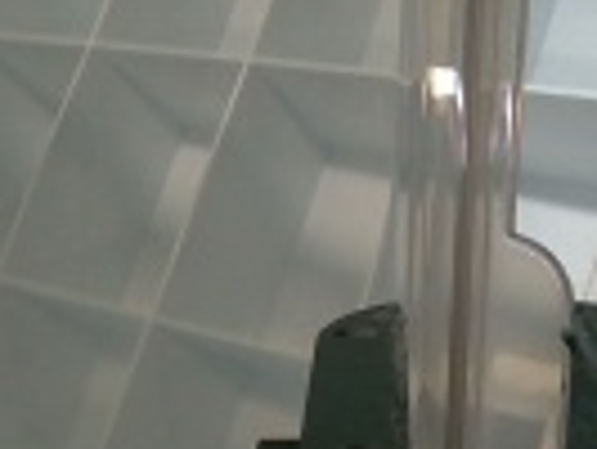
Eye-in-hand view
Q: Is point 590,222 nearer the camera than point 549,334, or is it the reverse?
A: Point 549,334.
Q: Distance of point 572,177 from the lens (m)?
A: 0.264 m.
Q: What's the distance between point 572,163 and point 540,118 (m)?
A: 0.019 m.
